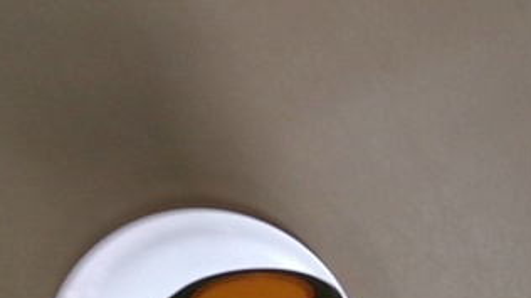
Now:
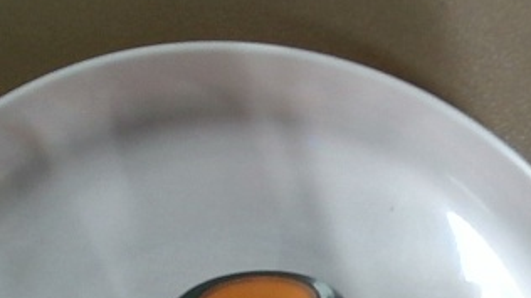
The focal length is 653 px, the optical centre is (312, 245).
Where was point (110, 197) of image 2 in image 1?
[144, 271]
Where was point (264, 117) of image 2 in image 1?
[198, 232]
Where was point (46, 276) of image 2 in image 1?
out of view
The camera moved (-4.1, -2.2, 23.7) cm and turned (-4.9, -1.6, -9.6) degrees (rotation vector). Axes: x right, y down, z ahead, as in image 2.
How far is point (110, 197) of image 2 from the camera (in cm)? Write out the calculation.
Same point in image 1: (144, 271)
Lens distortion: small
Corrected for the turn = (144, 271) rotated by (4.9, 1.6, 9.6) degrees = (166, 189)
Disparity in x = 166 − 110 = 56 px
Pixels from centre = 166 − 312 = -146 px
Depth = (focal length × move right − pixels from centre × move ahead) ÷ disparity = (653 × (-4.1) − (-146) × 23.7) ÷ 56 = (-2677.3 − (-3460.2)) ÷ 56 = 782.9 ÷ 56 = 14.0 cm
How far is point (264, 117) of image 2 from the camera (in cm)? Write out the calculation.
Same point in image 1: (198, 232)
Lens distortion: small
Corrected for the turn = (198, 232) rotated by (4.9, 1.6, 9.6) degrees = (224, 159)
Disparity in y = 159 − 117 = 42 px
Pixels from centre = 159 − 245 = -86 px
Depth = (focal length × move down − pixels from centre × move ahead) ÷ disparity = (653 × (-2.2) − (-86) × 23.7) ÷ 42 = (-1436.6 − (-2038.2)) ÷ 42 = 601.6 ÷ 42 = 14.3 cm
